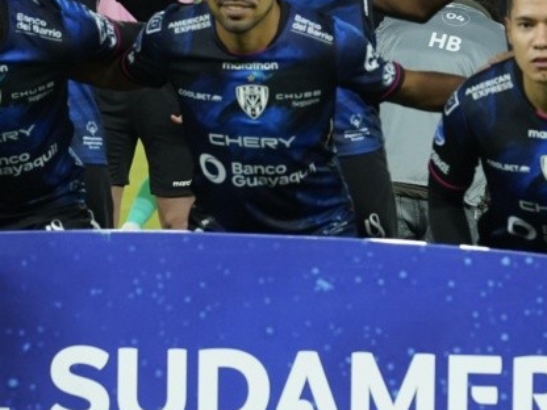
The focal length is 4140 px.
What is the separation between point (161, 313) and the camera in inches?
382

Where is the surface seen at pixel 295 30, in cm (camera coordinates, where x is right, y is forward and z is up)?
(6, 1182, 50)

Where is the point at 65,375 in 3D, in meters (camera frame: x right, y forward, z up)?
(-0.49, 9.75, -0.40)

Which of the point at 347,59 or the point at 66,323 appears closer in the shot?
the point at 66,323

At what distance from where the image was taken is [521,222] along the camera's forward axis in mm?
11814

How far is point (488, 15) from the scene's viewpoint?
15787mm

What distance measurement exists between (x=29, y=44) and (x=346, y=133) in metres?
1.38

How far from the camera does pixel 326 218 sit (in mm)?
12144

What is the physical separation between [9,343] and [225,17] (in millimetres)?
2050

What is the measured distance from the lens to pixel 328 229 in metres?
12.1

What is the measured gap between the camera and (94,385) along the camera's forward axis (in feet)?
31.9

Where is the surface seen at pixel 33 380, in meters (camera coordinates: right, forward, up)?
(-0.57, 9.77, -0.41)

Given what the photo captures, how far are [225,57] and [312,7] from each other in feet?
3.95

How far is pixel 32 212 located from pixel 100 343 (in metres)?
2.51

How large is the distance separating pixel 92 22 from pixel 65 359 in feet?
8.10

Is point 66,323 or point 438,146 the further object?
point 438,146

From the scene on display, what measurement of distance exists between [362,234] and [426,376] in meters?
3.03

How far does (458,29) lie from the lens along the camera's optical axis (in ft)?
50.2

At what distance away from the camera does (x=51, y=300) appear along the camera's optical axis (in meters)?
9.78

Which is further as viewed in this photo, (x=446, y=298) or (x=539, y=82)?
(x=539, y=82)

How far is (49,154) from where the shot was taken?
12151mm
